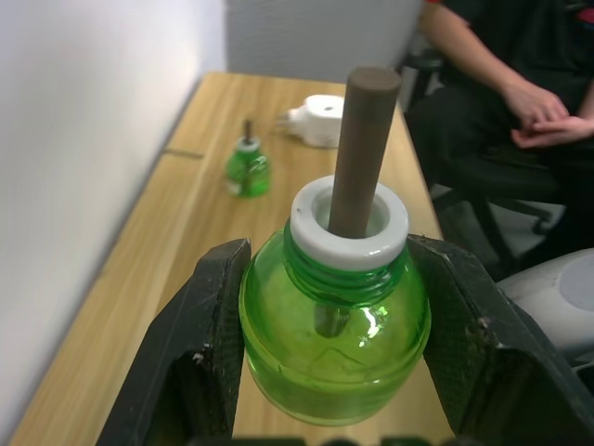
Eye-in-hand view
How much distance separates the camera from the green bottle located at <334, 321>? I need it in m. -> 0.070 meters.
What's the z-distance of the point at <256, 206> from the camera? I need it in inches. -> Its depth is about 13.5 inches.
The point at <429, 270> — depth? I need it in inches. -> It's 3.0 inches away.
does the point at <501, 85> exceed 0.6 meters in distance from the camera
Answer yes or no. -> Yes
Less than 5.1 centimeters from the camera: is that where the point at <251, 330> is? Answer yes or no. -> No
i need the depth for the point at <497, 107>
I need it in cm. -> Approximately 88.7 centimeters.
